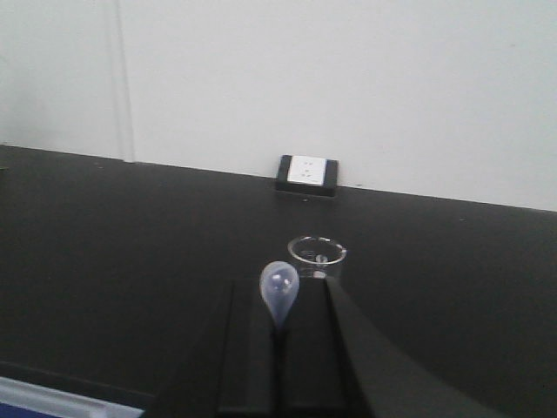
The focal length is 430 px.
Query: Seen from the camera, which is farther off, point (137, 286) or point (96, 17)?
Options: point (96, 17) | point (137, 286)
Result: point (96, 17)
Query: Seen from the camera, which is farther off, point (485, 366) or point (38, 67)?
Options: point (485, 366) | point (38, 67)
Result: point (38, 67)
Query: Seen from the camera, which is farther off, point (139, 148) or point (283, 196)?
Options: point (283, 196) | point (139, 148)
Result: point (139, 148)
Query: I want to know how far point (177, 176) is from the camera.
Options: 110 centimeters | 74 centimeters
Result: 110 centimeters
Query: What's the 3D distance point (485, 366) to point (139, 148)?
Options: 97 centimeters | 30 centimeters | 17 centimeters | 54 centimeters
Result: 97 centimeters
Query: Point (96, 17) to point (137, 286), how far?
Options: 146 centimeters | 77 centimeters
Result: 77 centimeters
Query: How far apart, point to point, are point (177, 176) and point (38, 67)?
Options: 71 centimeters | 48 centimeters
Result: 48 centimeters
